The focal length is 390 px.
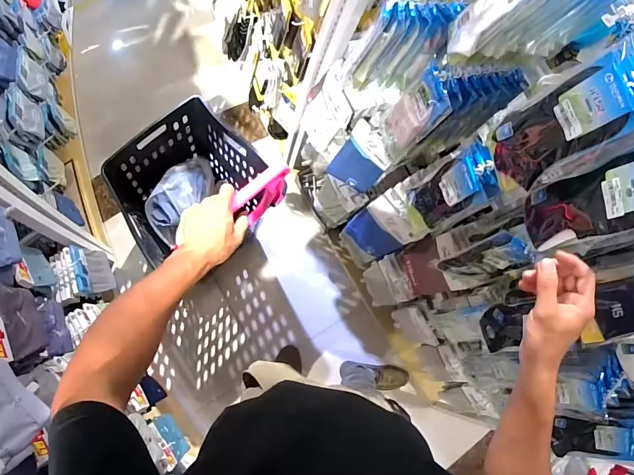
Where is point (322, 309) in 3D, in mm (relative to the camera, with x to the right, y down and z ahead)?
(18, 294, 1607)

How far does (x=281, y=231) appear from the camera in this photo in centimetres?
165.6

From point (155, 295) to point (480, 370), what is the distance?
85.3 cm

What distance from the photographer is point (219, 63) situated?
73.15 inches

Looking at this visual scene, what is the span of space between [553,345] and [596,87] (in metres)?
0.282

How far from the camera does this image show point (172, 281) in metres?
0.431

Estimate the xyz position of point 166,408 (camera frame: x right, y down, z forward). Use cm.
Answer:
(-64.7, 63.6, 135.9)

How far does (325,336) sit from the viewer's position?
1607 mm

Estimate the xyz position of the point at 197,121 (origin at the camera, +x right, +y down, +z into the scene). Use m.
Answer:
(-0.418, -0.369, 1.212)

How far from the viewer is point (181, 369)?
1487 millimetres

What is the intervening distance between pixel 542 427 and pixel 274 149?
60.37 inches

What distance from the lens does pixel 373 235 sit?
94.9 centimetres

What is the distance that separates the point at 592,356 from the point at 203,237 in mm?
679

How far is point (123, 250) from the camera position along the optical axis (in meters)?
1.598

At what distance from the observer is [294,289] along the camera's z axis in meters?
1.571

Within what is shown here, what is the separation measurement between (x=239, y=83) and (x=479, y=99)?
4.628 ft

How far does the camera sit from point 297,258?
64.17 inches
